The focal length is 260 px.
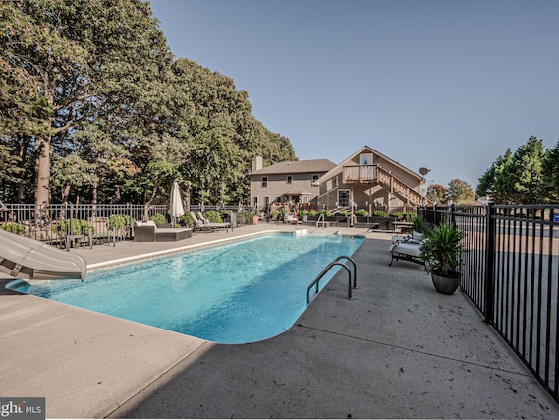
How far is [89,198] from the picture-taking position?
28.0m

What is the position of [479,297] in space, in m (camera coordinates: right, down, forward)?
(3.35, 1.46, 4.09)

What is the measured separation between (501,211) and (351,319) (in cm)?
270

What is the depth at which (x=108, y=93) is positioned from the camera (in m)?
16.6

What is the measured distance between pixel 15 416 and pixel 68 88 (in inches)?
837

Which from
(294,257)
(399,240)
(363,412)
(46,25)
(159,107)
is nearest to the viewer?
(363,412)

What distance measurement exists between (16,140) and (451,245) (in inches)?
973

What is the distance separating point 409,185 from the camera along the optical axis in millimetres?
21510

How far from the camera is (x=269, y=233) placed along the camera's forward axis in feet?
54.1

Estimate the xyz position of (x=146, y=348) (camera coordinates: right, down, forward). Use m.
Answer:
(-1.53, 1.61, 3.05)

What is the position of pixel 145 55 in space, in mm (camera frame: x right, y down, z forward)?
(-8758, -10193, 17401)

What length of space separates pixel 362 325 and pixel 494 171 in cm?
4801

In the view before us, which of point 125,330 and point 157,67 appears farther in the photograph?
point 157,67

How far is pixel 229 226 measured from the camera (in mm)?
18123

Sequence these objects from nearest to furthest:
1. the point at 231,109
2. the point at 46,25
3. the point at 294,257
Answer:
the point at 294,257 < the point at 46,25 < the point at 231,109

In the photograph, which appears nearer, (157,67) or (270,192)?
(157,67)

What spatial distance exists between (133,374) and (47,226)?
376 inches

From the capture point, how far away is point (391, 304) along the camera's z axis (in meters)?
4.26

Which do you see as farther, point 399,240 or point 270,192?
point 270,192

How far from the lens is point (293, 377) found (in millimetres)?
2447

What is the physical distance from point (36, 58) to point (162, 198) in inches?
665

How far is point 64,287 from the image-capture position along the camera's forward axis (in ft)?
20.5

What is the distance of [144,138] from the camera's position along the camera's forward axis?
1816cm
